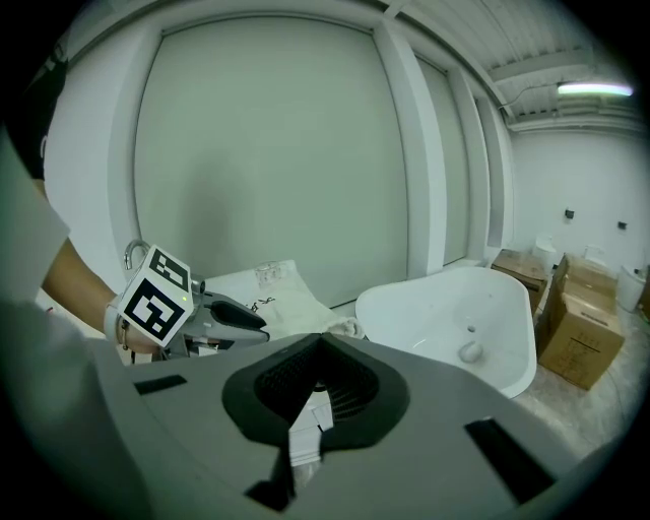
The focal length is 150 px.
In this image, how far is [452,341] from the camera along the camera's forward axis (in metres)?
0.812

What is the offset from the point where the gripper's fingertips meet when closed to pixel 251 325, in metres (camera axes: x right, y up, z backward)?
(-0.119, -0.062, -0.131)

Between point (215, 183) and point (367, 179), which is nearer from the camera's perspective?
point (215, 183)

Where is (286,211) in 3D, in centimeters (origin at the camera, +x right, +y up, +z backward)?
(-17.9, 22.1, -69.9)

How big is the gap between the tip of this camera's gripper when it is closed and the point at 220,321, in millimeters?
160

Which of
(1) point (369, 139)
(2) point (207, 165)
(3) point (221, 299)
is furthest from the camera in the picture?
(1) point (369, 139)

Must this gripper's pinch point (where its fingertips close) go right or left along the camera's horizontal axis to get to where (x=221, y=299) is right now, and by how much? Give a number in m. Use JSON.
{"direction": "left", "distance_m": 0.166}

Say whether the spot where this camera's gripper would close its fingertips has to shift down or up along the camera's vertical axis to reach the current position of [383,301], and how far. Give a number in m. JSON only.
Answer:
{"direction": "down", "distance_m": 0.157}

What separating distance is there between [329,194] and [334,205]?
6.3 centimetres

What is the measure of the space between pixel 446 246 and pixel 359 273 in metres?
0.950

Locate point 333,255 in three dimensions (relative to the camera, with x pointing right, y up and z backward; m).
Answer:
(0.048, 0.016, -0.831)

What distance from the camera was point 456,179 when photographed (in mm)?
1058

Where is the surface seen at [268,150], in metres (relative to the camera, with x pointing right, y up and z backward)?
(-0.260, 0.499, -0.603)

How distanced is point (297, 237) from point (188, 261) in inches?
21.40

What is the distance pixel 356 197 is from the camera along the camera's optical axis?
0.801 meters

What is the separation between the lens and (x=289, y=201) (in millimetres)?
693

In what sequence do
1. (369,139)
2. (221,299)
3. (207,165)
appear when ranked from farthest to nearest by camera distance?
(369,139), (207,165), (221,299)

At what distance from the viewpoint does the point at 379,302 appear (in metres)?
0.695

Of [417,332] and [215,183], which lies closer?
[215,183]

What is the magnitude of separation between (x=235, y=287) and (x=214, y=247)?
25.6 centimetres

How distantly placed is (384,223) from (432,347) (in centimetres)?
86.2

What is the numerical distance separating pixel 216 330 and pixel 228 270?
59.3cm

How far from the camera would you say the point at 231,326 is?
184 mm

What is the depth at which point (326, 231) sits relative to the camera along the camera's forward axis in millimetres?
787

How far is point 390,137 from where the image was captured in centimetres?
78.2

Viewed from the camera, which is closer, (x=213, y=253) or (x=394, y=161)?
(x=213, y=253)

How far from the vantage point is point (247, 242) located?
668 millimetres
